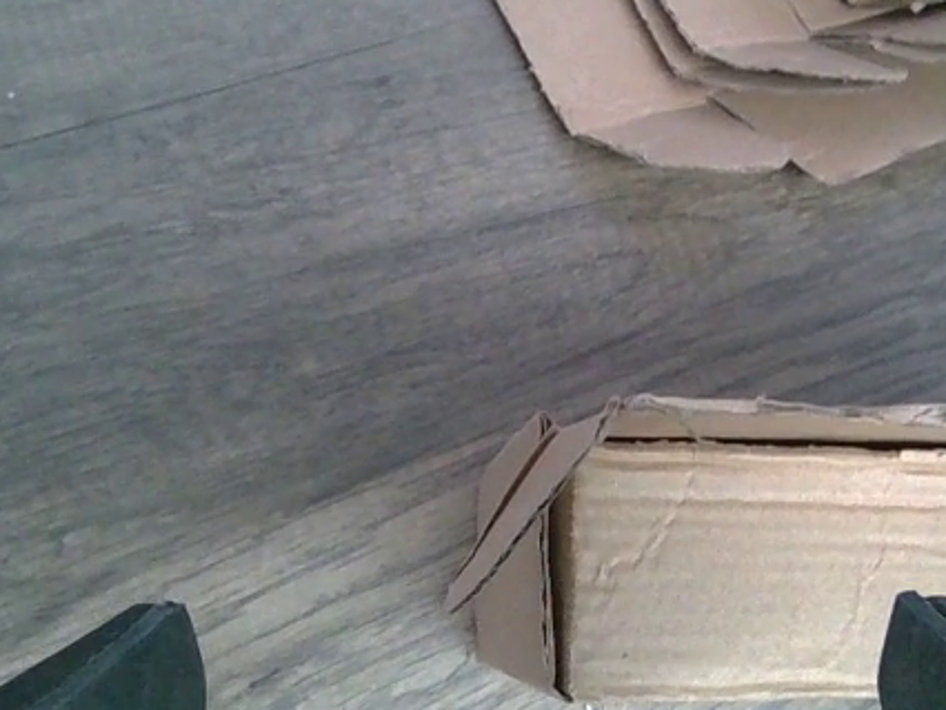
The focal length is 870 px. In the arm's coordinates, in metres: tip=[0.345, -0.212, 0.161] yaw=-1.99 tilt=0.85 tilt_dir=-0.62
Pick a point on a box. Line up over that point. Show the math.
Box: at (678, 549)
Where the gripper would land: (422, 677)
Offset right in the picture ~ 0.038 m
Offset up in the picture ~ 0.020 m
Picture right, in the arm's axes = (cos(yaw), sin(yaw)) = (cos(-1.99), sin(-1.99)) = (-0.407, -0.913)
Picture up, in the arm's axes = (-sin(yaw), cos(yaw)) = (0.913, -0.407)
Move = offset right * picture right + offset up * picture up = 0.038 * (-0.407, -0.913) + 0.020 * (0.913, -0.407) = (0.003, -0.043) m
New position = tip + move = (0.345, -0.212) + (0.003, -0.043) = (0.348, -0.255) m
Distance to move = sqrt(0.003**2 + (-0.043)**2) = 0.043 m
Already lined up (within 0.02 m)? 0.043 >= 0.02, so no
